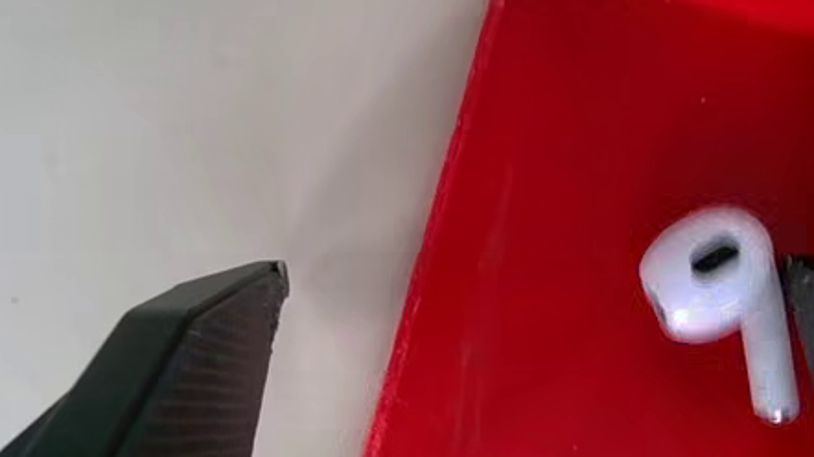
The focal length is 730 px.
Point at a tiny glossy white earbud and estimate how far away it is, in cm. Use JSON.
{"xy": [706, 273], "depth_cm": 9.4}
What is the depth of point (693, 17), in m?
0.10
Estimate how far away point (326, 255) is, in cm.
10.6
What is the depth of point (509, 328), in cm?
10.4
